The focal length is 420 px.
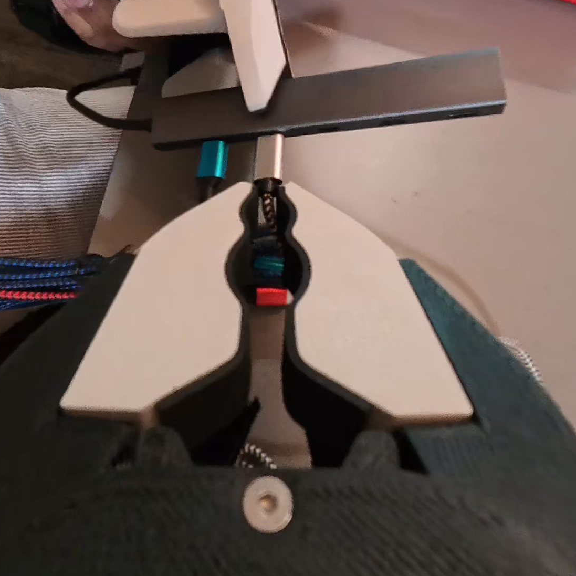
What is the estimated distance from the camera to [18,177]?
285 mm

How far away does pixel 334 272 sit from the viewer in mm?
94

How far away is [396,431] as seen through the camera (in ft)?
0.227

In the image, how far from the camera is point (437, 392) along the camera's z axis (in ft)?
0.241

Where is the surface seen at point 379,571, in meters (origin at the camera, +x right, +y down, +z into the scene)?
(0.010, 0.029, 0.052)

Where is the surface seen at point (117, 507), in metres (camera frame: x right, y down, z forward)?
(-0.020, 0.025, 0.055)

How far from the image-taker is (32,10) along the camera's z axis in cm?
16.3

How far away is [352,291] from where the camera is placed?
90mm

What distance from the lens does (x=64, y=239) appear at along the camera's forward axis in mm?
311

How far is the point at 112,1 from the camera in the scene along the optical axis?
0.156m

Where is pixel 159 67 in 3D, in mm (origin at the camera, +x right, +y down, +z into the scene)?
(-68, -118, 202)

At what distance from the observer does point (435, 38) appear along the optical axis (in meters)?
0.254
